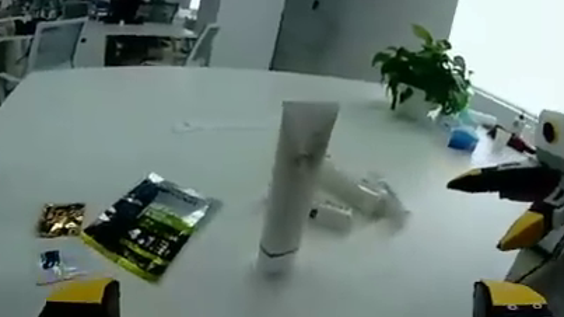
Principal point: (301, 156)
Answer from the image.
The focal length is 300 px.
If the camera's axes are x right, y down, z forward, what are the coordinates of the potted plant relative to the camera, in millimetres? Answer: (457, -253, 982)
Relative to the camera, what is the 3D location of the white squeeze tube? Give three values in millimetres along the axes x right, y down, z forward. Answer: (7, -21, 232)
